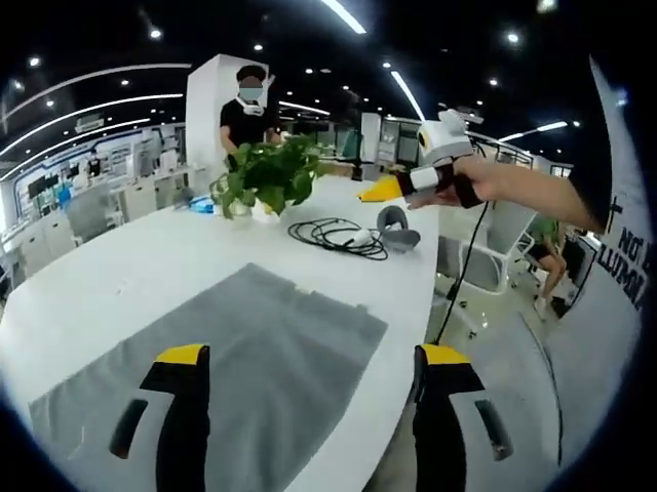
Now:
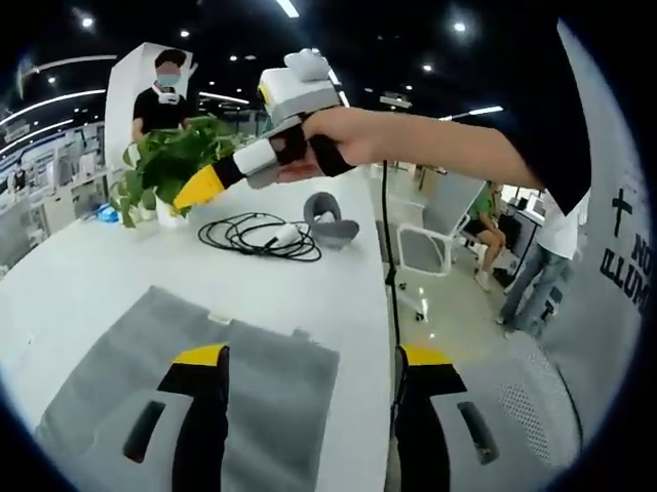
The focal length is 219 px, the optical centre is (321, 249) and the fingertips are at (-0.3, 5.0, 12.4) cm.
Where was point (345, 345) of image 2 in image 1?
[394, 318]
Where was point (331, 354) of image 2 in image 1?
[382, 323]
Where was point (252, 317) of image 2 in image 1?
[328, 291]
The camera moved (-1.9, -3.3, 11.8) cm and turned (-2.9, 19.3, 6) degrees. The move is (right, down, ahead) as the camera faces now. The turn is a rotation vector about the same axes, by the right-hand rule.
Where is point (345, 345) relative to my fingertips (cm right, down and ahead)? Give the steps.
Same point in image 1: (394, 318)
Lens distortion: small
Corrected for the turn = (394, 318) rotated by (2.9, -19.3, -6) degrees = (323, 299)
Disparity in y = 299 − 345 = -46 px
Pixels from centre = 299 − 249 = 50 px
Depth = (focal length × move down − pixels from centre × move ahead) ÷ disparity = (219 × (-3.3) − 50 × 11.8) ÷ (-46) = (-722.7 − 590) ÷ (-46) = -1312.7 ÷ (-46) = 28.5 cm
Right of the camera ≈ 3.4 cm
Down from the camera ≈ 13.4 cm
From the fingertips = (right, down, depth) − fingertips = (3.4, 13.4, 28.5) − (-0.3, 5.0, 12.4) = (3.7, 8.4, 16.1) cm
If I closed now, would that point be between the fingertips? no
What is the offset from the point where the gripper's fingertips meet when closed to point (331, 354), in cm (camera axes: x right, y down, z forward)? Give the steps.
Same point in image 1: (382, 323)
Lens distortion: too large to triangulate
Depth by eye ≈ 26.9 cm
Right of the camera ≈ 1.3 cm
Down from the camera ≈ 14.0 cm
From the fingertips = (right, down, depth) − fingertips = (1.3, 14.0, 26.9) − (-0.3, 5.0, 12.4) = (1.6, 9.0, 14.5) cm
If I closed now, would that point be between the fingertips? no
